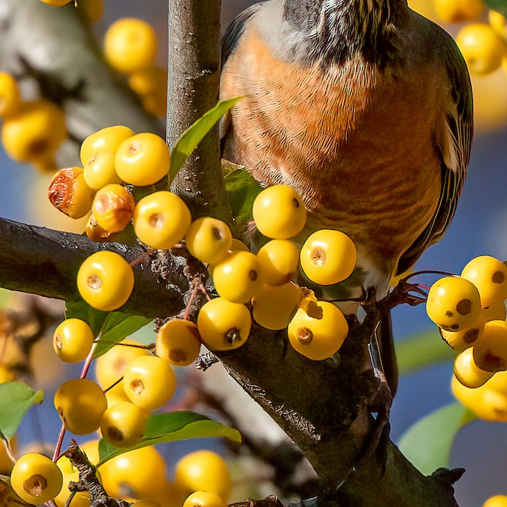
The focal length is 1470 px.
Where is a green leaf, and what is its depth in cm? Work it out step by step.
Pixel: (172, 432)
Opposite edges: (98, 445), (236, 430)
Span in the image = √((236 - 98)² + (445 - 430)²) = 139 px
Actual span ≈ 4.0 cm
Distance = focal length · actual span / span in the image = 1470 · 4.0 / 139 = 42.3 cm
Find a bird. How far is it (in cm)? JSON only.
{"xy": [353, 102], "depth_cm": 56.5}
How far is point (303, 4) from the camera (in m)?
0.590
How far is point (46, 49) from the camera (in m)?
0.623
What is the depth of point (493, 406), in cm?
51.7
